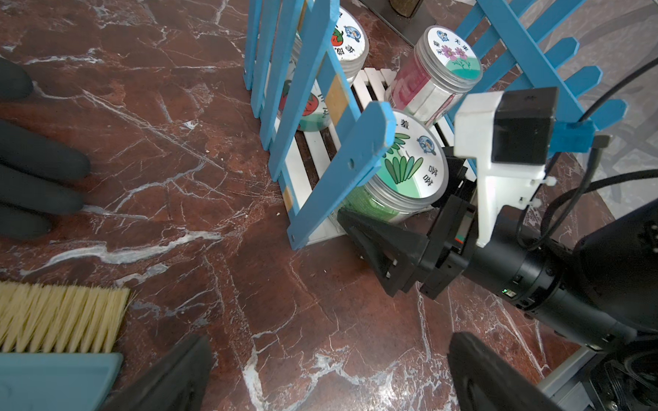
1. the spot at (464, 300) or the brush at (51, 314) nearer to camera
The nearer one is the brush at (51, 314).
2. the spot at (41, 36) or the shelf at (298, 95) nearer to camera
The nearer one is the shelf at (298, 95).
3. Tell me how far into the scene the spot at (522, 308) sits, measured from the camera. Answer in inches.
Roughly 7.6 inches.
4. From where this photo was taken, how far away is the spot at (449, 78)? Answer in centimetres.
That's 27.4 centimetres.
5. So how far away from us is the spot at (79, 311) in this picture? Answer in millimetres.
The camera is 167 millimetres from the spot at (79, 311).
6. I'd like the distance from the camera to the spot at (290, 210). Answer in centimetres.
The spot at (290, 210) sits about 24.4 centimetres away.
